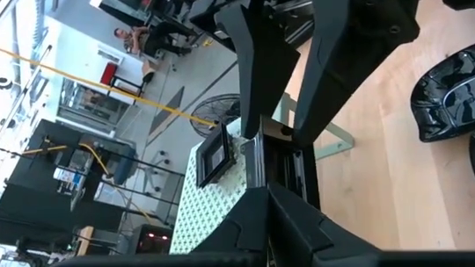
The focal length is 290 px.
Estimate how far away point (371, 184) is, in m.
0.328
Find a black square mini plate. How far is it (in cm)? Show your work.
Location: (215, 155)
Endpoints: (197, 176), (230, 139)
Size in pixels = √((230 − 197)² + (176 − 139)²) = 50 px
True size ≈ 6.3 cm
Depth = focal length × true size / size in pixels = 290 × 6.3 / 50 = 36.5 cm
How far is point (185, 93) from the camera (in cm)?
404.5
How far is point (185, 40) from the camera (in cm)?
481.8
